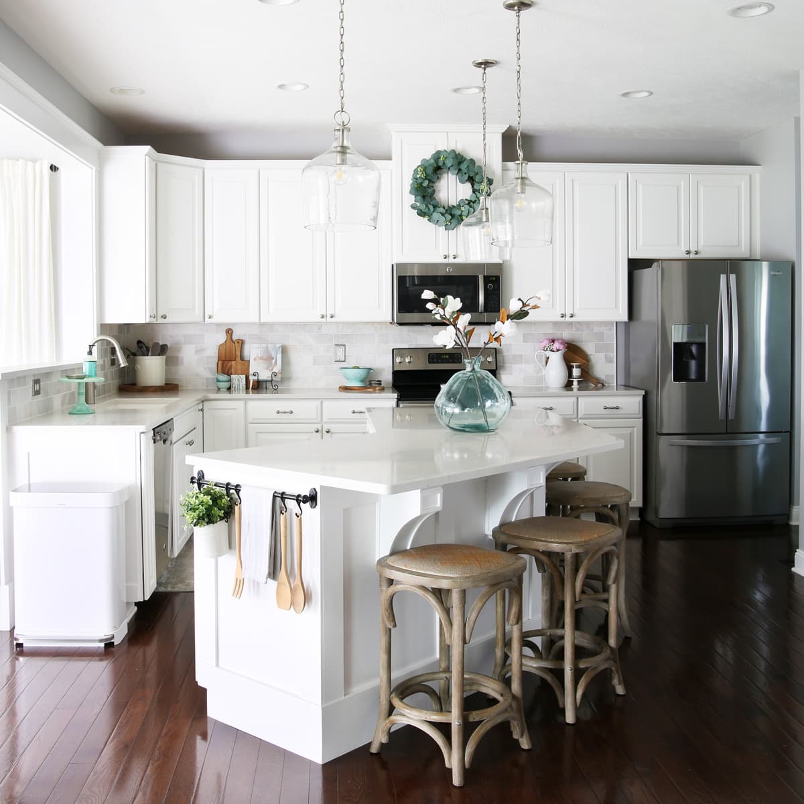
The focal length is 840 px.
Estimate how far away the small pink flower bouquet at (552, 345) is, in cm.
598.0
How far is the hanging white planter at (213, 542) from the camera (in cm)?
259.2
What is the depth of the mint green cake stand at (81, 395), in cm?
416.4
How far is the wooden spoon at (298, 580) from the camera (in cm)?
247.5
